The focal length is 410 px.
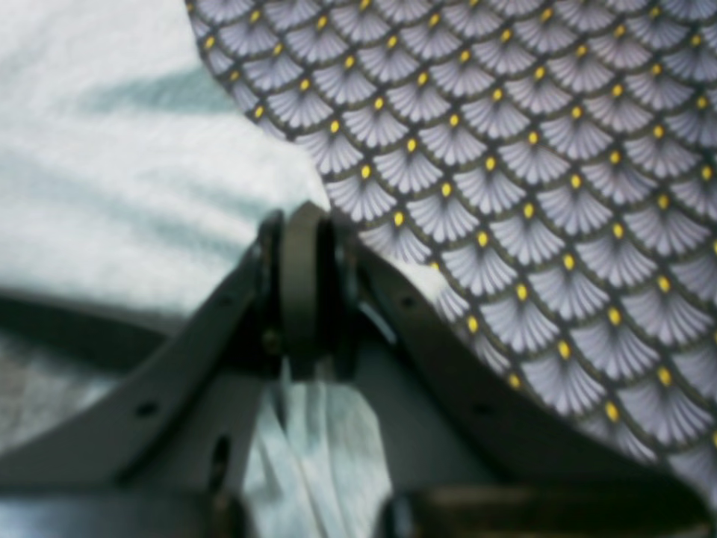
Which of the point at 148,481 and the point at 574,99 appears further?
the point at 574,99

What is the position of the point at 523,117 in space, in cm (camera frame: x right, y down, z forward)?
(7.8, -7.2, 20.4)

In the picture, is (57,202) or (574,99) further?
(574,99)

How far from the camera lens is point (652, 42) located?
22.4cm

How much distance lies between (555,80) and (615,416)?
156mm

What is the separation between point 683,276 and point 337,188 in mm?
153

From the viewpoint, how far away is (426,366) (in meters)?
0.068

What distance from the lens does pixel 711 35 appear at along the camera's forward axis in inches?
9.03

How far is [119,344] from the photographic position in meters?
0.140

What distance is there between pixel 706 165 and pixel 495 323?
0.131 m

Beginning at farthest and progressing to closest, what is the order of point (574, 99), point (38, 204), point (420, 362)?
1. point (574, 99)
2. point (38, 204)
3. point (420, 362)

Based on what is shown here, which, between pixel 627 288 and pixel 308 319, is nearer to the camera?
pixel 308 319

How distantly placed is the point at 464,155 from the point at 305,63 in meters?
0.089

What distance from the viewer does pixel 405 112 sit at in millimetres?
198

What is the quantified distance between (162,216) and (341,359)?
4.01 inches

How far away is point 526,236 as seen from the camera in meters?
0.186

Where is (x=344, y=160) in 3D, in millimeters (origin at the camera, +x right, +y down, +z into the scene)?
(-7, -50, 188)

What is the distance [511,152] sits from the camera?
197 mm

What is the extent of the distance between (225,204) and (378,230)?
0.215ft

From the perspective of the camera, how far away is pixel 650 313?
18.2 centimetres

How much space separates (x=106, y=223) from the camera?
153mm

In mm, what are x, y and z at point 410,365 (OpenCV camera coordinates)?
(9, 17, 72)

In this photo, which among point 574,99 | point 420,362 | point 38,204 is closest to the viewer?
point 420,362
